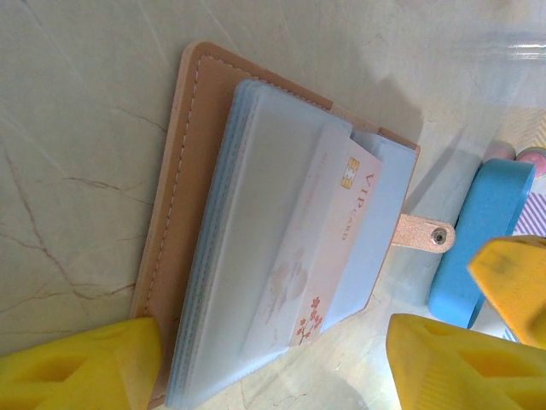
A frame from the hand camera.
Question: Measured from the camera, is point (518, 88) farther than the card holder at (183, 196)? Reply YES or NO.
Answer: YES

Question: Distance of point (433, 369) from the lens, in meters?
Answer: about 0.068 meters

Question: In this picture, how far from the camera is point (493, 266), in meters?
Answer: about 0.132 meters

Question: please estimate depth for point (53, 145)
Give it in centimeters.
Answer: about 6.4 centimeters

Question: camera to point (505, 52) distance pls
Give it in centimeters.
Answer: about 28.9 centimeters

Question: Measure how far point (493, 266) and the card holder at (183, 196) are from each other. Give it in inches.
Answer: about 4.8 inches

